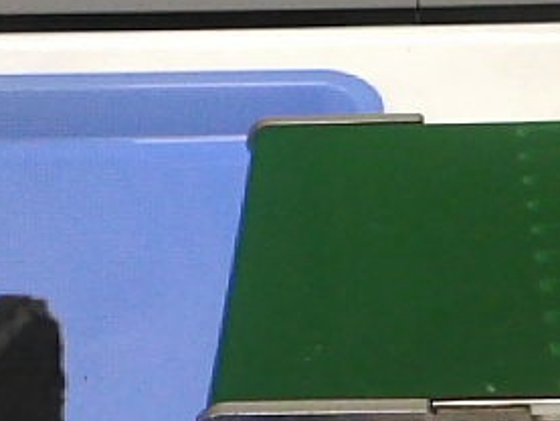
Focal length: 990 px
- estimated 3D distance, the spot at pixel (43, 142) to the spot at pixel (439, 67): 22.8cm
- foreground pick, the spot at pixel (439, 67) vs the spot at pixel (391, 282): the spot at pixel (391, 282)
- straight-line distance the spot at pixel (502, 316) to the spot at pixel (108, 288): 20.0cm
